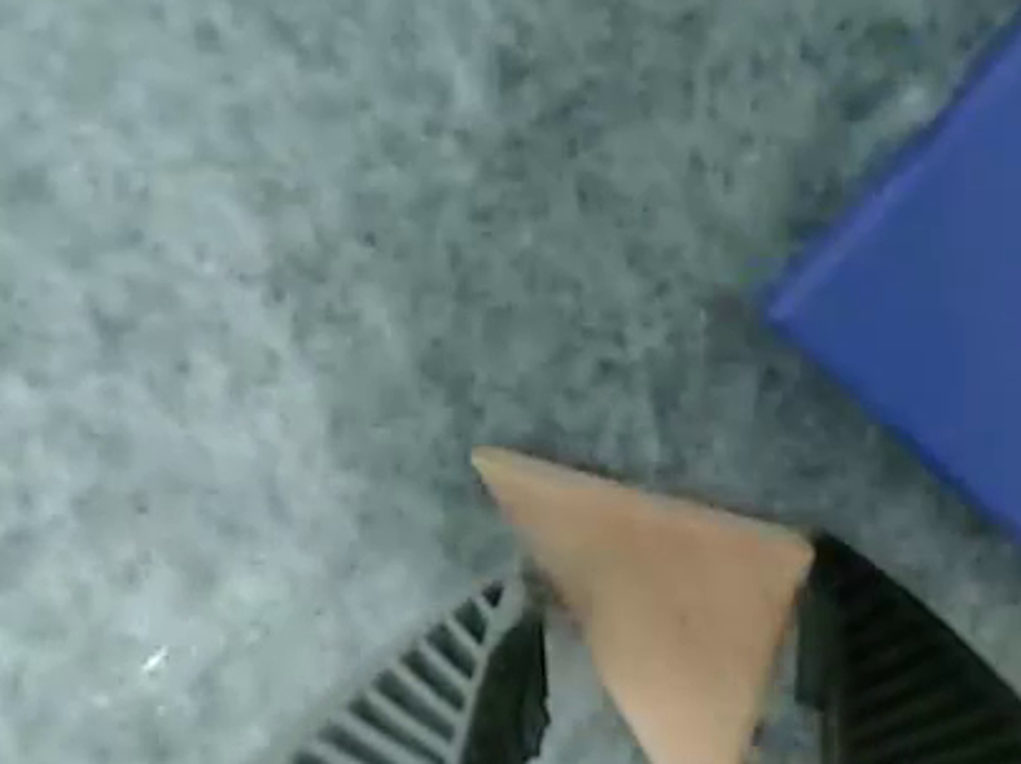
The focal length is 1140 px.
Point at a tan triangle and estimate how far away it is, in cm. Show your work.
Location: (679, 641)
Opposite edges: (590, 649), (794, 530)
Span in pixels = √((794 - 590)² + (649 - 530)²) = 236 px
Real span ≈ 2.5 cm
Depth = focal length × real span / span in pixels = 1140 × 2.5 / 236 = 12.1 cm
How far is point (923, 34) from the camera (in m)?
0.11
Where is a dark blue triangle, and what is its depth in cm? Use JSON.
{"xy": [1014, 293], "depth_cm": 10.8}
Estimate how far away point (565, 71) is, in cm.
10.8
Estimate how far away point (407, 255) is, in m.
0.11
